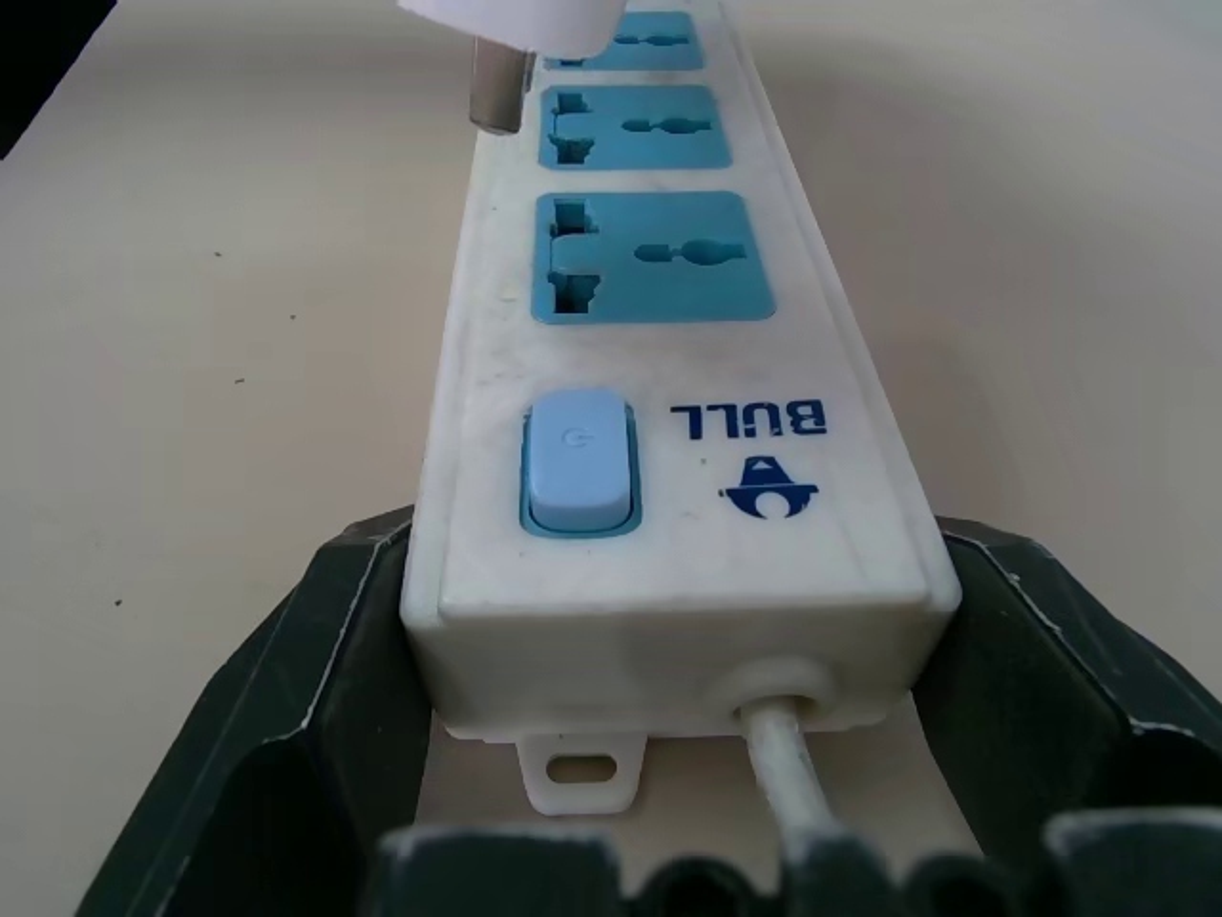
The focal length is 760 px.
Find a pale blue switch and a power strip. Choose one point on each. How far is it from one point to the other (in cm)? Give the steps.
Pale blue switch: pixel (579, 453), depth ~ 7.6 cm
Power strip: pixel (676, 530), depth ~ 7.5 cm
Difference across the image ~ 1.2 cm
Depth difference = 7.6 - 7.5 = 0.1 cm
Distance = sqrt(difference across the image**2 + depth difference**2) = sqrt(1.2**2 + 0.1**2) = 1.2 cm
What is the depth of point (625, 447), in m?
0.08
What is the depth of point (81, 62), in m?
0.20
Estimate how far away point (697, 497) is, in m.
0.08
